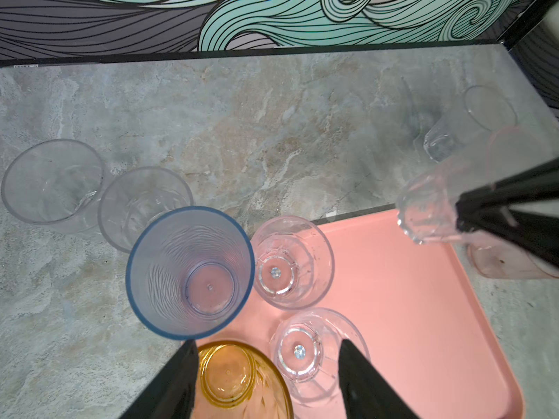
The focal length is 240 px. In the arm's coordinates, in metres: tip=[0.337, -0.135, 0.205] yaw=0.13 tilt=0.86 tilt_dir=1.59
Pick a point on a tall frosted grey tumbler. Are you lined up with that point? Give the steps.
Tall frosted grey tumbler: at (199, 275)
Going straight down, the gripper lands at: (247, 325)
Gap right in the image ≈ -0.060 m
Gap up in the image ≈ 0.052 m
Image right, in the arm's axes = (cos(yaw), sin(yaw)) = (cos(0.13), sin(0.13)) = (0.992, 0.130)
Image up, in the arm's axes = (-sin(yaw), cos(yaw)) = (-0.130, 0.992)
Move = gap right · image right + gap up · image up = -0.060 · (0.992, 0.130) + 0.052 · (-0.130, 0.992) = (-0.066, 0.044) m
Goal = tip + move = (0.337, -0.135) + (-0.066, 0.044) = (0.271, -0.091) m
Distance to move = √((-0.066)² + 0.044²) = 0.079 m
Lined up (within 0.02 m)? 0.079 ≥ 0.02, so no
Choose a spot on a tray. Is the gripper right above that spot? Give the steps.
Tray: at (402, 290)
Going straight down, the gripper lands at: (247, 325)
Gap right in the image ≈ 0.208 m
Gap up in the image ≈ 0.039 m
Image right, in the arm's axes = (cos(yaw), sin(yaw)) = (cos(0.13), sin(0.13)) = (0.992, 0.130)
Image up, in the arm's axes = (-sin(yaw), cos(yaw)) = (-0.130, 0.992)
Move = gap right · image right + gap up · image up = 0.208 · (0.992, 0.130) + 0.039 · (-0.130, 0.992) = (0.201, 0.066) m
Goal = tip + move = (0.337, -0.135) + (0.201, 0.066) = (0.538, -0.069) m
Distance to move = √(0.201² + 0.066²) = 0.212 m
Lined up (within 0.02 m)? 0.212 ≥ 0.02, so no
